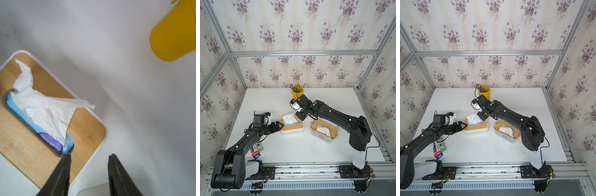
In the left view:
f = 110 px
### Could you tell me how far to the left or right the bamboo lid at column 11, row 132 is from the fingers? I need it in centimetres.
10.1 left

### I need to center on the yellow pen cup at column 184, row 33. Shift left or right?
right

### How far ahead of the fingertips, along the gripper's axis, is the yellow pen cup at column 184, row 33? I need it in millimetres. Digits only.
172

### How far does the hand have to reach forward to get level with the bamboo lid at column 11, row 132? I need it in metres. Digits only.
0.047

